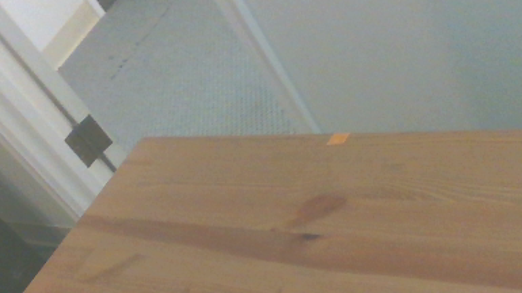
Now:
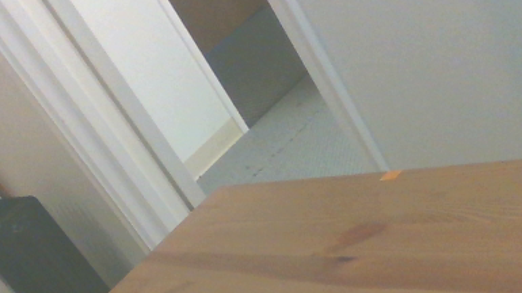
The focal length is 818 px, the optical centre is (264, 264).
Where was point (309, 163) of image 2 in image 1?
[180, 53]
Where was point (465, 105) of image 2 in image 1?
[379, 35]
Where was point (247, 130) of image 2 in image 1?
[104, 14]
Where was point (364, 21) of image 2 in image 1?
out of view
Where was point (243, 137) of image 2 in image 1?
[100, 22]
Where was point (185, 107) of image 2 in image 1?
out of view
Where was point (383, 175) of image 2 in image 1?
[329, 138]
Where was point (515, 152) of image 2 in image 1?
[427, 80]
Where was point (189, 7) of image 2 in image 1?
out of view
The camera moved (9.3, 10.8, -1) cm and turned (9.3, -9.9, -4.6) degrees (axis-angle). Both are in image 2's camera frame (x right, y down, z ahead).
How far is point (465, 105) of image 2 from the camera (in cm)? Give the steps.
Match in image 1: (379, 35)
Lens distortion: small
Corrected for the turn = (379, 35) rotated by (-9.3, 9.9, 4.6) degrees = (536, 182)
Shift in y = 182 - 105 = 77 px
Pixels from centre = 182 - 264 = -82 px
Depth = (focal length * move down - pixels from centre * move ahead) / shift = (818 * 10.8 - (-82) * (-1)) / 77 = (8834.4 - 82) / 77 = 8752.4 / 77 = 113.7 cm
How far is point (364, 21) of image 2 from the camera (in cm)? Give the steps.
Match in image 1: out of view, so can't triangulate
Depth by eye ~ 113.5 cm
